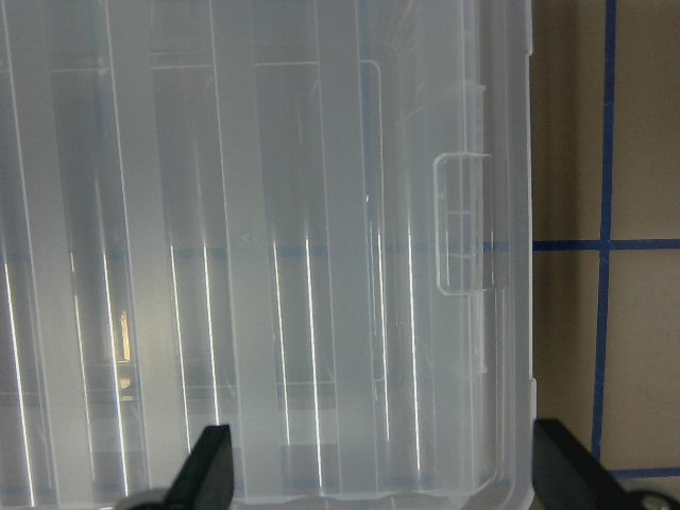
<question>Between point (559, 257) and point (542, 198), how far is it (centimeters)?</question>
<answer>6.2 cm</answer>
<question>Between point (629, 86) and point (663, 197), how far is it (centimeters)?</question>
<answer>11.3 cm</answer>
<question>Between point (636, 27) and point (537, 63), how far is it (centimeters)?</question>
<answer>10.2 cm</answer>
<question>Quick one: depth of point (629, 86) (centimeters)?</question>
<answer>47.4 cm</answer>
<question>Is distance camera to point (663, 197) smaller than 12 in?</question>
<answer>no</answer>
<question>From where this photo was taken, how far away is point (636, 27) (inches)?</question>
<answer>18.5 in</answer>
